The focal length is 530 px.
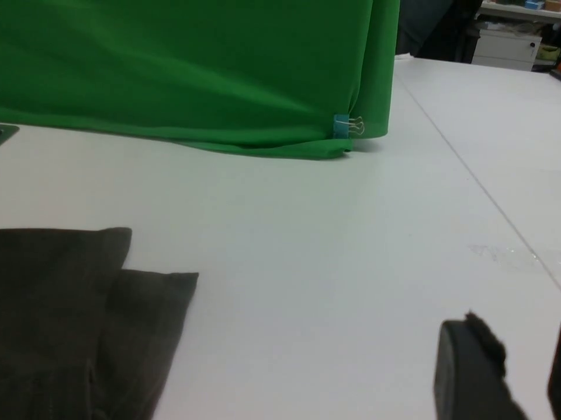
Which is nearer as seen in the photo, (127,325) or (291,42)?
(127,325)

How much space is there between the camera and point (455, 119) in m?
0.840

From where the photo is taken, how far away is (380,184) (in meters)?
0.591

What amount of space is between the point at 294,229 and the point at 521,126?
1.755 ft

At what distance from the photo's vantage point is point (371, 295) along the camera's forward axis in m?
0.407

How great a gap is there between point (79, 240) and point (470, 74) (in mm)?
971

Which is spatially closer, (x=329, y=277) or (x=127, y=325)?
(x=127, y=325)

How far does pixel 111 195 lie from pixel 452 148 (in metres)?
0.451

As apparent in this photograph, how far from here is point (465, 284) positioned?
43.1cm

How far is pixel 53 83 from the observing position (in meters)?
0.638

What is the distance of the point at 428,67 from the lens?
1.166m

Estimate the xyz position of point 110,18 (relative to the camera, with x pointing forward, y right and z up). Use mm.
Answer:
(609, -187, 212)

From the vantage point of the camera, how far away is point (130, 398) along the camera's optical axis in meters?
0.303

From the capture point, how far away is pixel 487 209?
558mm

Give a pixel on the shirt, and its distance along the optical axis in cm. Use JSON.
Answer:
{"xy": [24, 303], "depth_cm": 37.0}

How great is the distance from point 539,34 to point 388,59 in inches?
114.00

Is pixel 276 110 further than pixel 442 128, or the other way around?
pixel 442 128

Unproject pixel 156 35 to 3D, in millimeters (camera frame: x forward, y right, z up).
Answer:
(615, -138, 197)
